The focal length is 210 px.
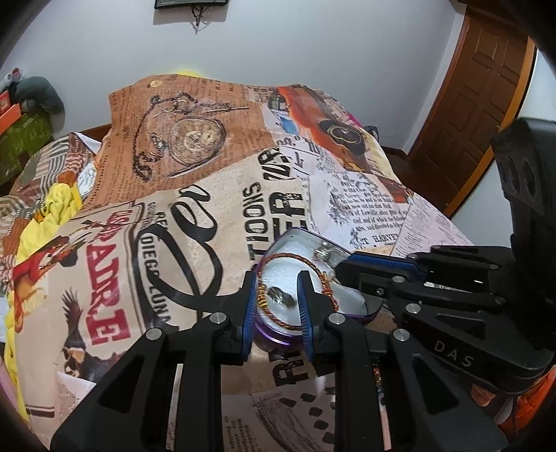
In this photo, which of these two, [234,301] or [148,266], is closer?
[234,301]

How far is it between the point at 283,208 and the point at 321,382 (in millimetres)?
169

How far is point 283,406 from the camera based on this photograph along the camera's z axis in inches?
3.86

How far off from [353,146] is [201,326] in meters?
0.613

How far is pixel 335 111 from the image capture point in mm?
613

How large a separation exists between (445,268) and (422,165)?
2129 millimetres

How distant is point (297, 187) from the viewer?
246mm

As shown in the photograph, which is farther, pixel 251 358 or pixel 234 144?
pixel 234 144

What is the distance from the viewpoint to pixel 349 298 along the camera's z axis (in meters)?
0.149

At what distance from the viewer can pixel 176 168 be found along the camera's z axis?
37.4 centimetres

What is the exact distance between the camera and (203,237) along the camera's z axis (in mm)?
211

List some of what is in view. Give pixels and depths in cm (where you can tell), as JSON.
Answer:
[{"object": "purple-rimmed jewelry tin", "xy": [278, 339], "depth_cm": 11.5}, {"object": "wooden door", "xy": [487, 83]}, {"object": "silver ring", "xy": [323, 252]}, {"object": "dark ring", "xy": [280, 296]}, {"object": "red braided bracelet", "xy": [321, 275]}]

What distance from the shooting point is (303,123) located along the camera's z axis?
0.574m

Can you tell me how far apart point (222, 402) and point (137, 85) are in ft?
2.003

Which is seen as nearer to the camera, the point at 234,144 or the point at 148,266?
the point at 148,266

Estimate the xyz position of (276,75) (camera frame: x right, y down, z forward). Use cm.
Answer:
(-1.3, -92.4, 110.2)

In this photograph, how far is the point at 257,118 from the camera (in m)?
0.439

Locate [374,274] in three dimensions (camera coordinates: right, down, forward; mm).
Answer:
(58, 30, 116)
